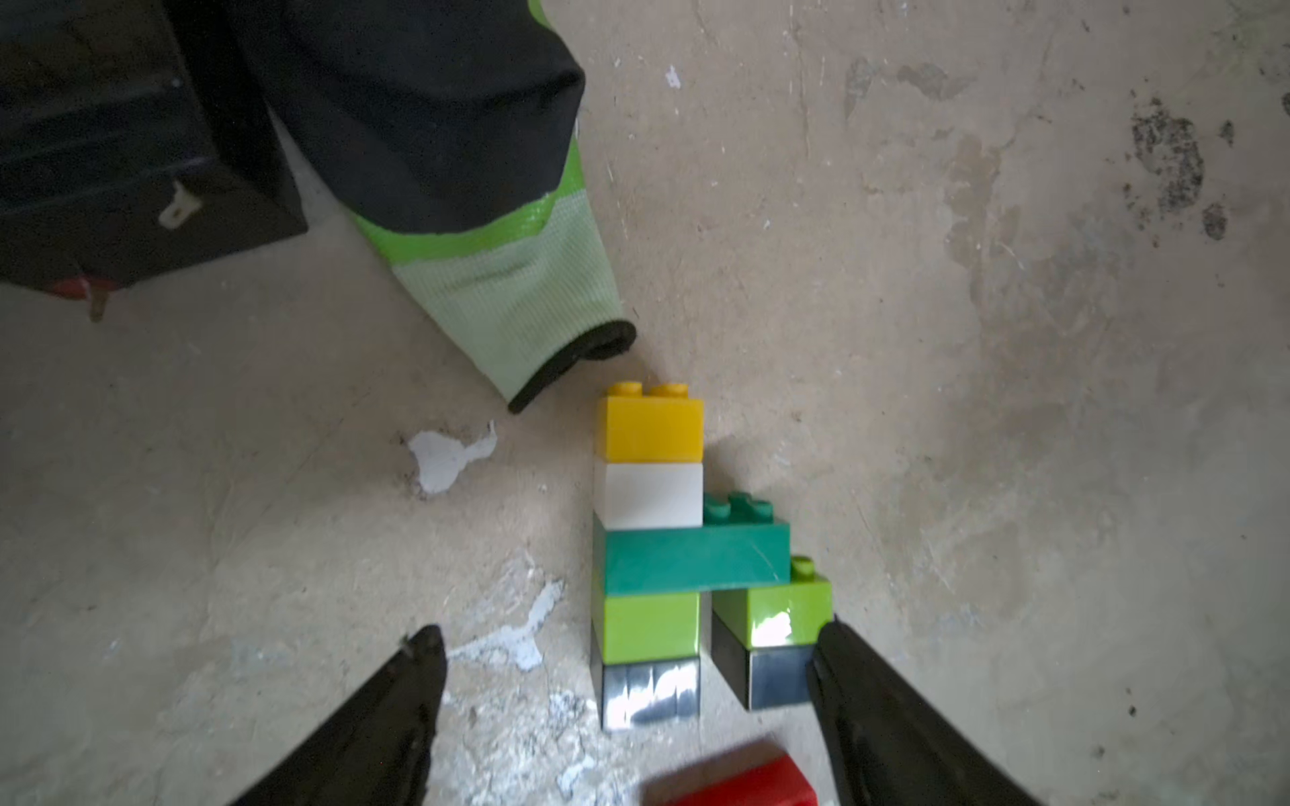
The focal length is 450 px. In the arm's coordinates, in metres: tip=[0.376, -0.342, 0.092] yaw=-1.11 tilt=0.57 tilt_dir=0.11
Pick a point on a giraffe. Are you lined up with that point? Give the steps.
Giraffe: at (691, 559)
Going straight down, the gripper lands at: (608, 580)
Gap right in the picture ~ 0.027 m
Gap up in the picture ~ 0.005 m
Picture right, in the arm's axes = (cos(yaw), sin(yaw)) = (cos(-1.11), sin(-1.11)) = (0.445, -0.896)
Picture up, in the arm's axes = (-sin(yaw), cos(yaw)) = (0.896, 0.445)
Move = gap right * picture right + gap up * picture up = 0.027 * (0.445, -0.896) + 0.005 * (0.896, 0.445) = (0.016, -0.022) m
Target = tip + move = (0.376, -0.342) + (0.016, -0.022) = (0.392, -0.364) m
Length of the move = sqrt(0.016**2 + (-0.022)**2) = 0.027 m
Lined up (within 0.02 m)? 0.027 >= 0.02, so no
